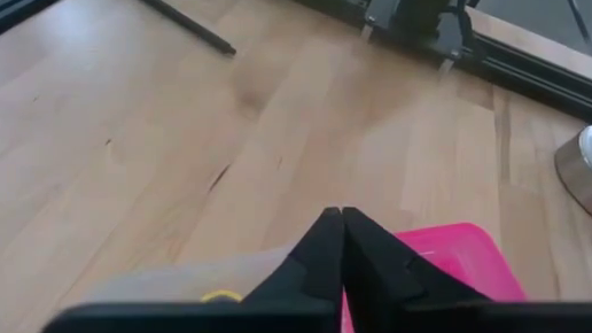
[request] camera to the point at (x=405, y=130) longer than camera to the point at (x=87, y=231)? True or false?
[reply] true
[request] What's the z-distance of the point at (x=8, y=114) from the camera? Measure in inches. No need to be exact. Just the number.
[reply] 11
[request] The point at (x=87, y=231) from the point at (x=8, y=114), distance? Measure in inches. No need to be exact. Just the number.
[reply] 5
